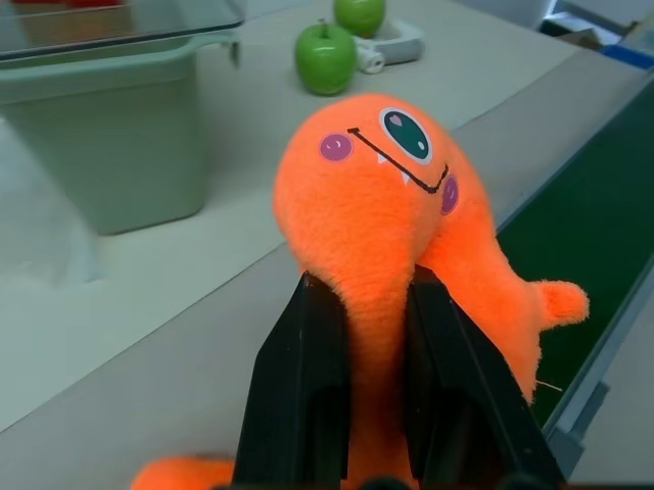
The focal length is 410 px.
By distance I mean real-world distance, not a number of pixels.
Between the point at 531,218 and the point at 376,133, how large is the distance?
0.231 meters

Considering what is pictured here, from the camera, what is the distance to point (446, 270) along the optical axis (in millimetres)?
99

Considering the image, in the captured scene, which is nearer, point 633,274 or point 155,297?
point 633,274

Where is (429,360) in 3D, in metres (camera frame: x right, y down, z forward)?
(0.016, 0.018, 0.064)

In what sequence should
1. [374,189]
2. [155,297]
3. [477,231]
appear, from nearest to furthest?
[374,189] → [477,231] → [155,297]

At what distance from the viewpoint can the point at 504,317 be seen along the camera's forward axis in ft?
0.317

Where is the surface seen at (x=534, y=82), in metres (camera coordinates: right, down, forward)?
(0.285, -0.225, 0.545)

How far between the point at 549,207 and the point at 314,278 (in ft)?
0.865

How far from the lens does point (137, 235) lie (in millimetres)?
338

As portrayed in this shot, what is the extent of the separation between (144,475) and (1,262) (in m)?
0.224

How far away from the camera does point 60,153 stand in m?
0.260

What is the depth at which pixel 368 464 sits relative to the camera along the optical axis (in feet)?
0.261

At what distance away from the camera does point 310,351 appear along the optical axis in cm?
6.5

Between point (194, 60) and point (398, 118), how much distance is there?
7.96 inches

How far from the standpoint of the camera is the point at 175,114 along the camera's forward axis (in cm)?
26.7

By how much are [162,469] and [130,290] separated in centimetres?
15.0

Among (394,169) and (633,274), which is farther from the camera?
(633,274)

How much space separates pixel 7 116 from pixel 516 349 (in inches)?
11.15

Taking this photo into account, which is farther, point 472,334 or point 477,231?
point 477,231

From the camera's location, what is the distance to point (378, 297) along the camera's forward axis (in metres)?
0.078

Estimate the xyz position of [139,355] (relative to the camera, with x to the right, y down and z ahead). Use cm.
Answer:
(-12.6, 7.4, 26.9)

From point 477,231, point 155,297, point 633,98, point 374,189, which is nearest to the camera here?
point 374,189

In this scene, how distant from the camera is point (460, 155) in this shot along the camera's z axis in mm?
113
